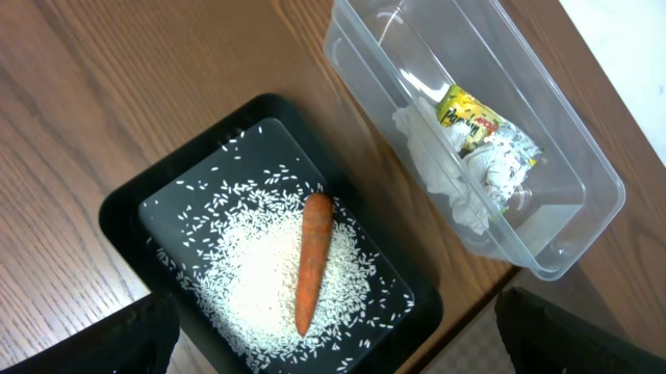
Input: From the gripper camera's point of view, where exactly is the carrot? Please answer with x, y, z in inches using the axes x right, y down, z forward.
Output: (-0.6, 0.9, 12.2)
